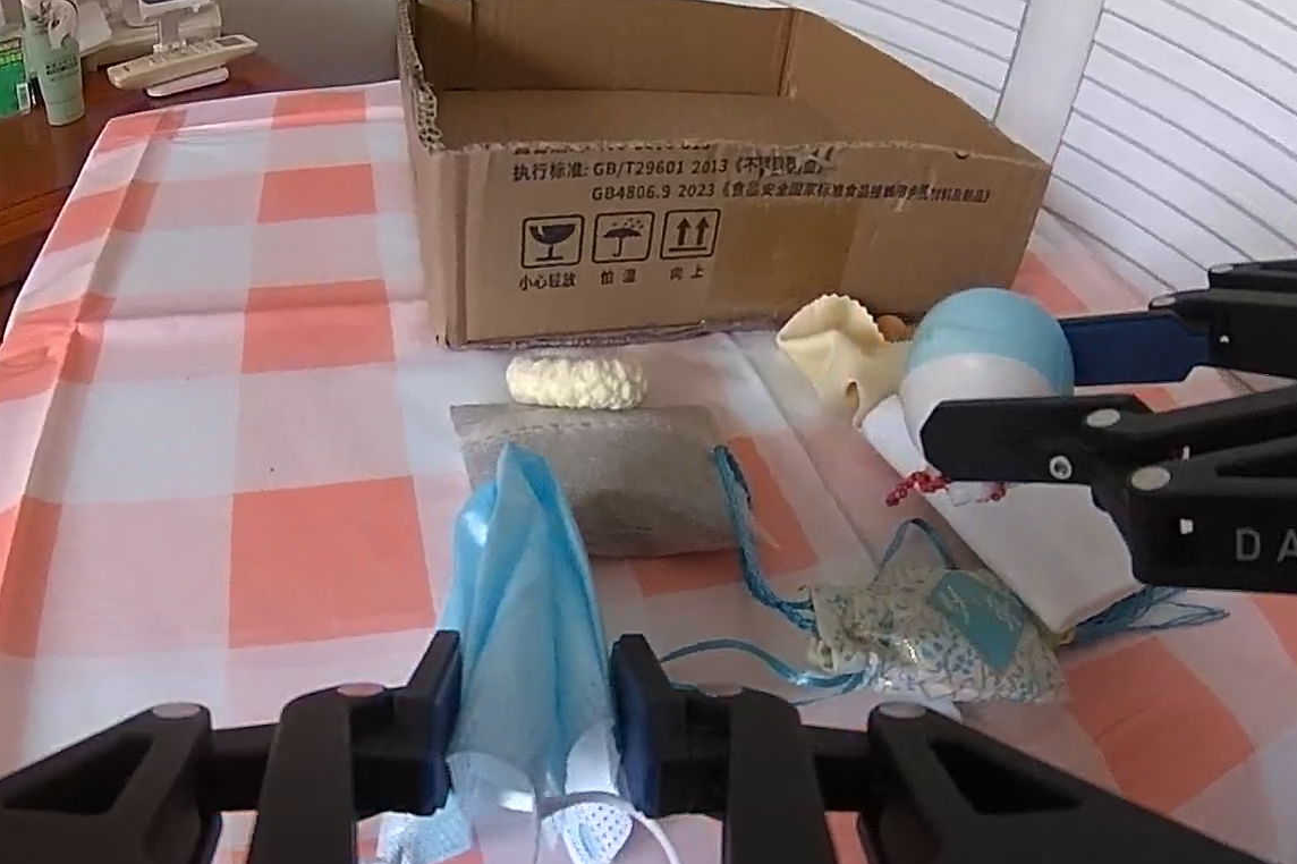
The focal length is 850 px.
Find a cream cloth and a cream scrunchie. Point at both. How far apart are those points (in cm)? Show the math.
Cream cloth: at (837, 338), depth ≈ 26.9 cm
Cream scrunchie: at (576, 380), depth ≈ 24.8 cm
Difference across the image ≈ 9.0 cm
Depth difference = 26.9 - 24.8 = 2.1 cm
Distance = √(difference across the image² + depth difference²) = √(9.0² + 2.1²) = 9.2 cm
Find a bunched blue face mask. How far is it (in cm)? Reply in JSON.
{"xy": [519, 599], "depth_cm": 13.5}
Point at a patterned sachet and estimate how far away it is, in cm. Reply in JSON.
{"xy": [927, 638], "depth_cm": 19.1}
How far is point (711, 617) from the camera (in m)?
0.224
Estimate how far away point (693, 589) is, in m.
0.230
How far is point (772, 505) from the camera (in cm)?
25.6
